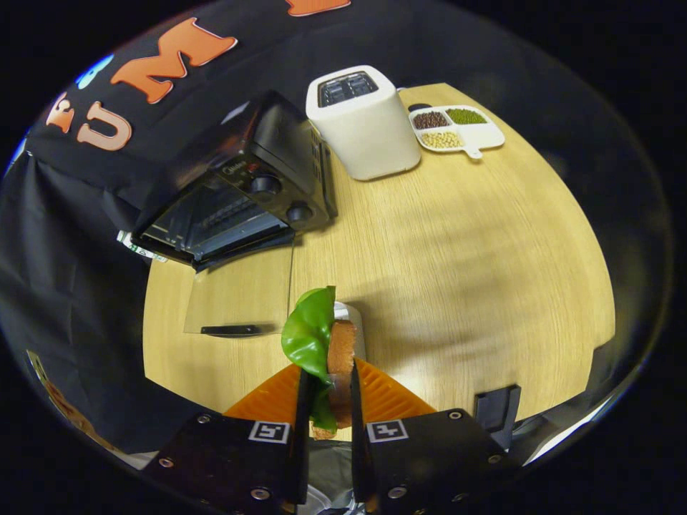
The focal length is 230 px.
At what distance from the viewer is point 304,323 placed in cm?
12.8

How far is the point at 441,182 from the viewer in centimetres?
31.5

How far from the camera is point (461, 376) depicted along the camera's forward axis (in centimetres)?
21.3

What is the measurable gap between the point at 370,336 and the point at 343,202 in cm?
24.1

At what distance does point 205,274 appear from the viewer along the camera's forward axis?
0.463 m

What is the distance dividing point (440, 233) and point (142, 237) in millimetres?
500

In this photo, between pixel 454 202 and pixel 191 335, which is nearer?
pixel 454 202

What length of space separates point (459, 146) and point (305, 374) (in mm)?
404

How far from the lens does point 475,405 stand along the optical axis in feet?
0.621

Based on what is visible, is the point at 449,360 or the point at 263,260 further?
the point at 263,260

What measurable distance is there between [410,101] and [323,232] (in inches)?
16.63

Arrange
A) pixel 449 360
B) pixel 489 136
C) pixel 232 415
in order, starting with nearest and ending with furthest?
pixel 232 415 < pixel 449 360 < pixel 489 136

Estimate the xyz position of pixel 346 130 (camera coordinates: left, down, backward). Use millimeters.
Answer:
(-7, -188, -261)

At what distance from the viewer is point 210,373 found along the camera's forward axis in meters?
0.363

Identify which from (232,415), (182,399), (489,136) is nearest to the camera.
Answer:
(232,415)

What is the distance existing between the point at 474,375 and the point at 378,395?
0.196 meters

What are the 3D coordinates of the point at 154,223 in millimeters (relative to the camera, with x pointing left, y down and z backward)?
(296, -67, -280)

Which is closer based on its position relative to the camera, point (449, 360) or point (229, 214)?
point (449, 360)

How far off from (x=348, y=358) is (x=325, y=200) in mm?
272

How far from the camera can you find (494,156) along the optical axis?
0.949 ft

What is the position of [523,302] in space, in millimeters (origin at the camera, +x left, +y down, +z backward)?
(-217, 58, -214)

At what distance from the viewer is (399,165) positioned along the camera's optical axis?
12.75 inches

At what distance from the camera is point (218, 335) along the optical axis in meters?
0.347
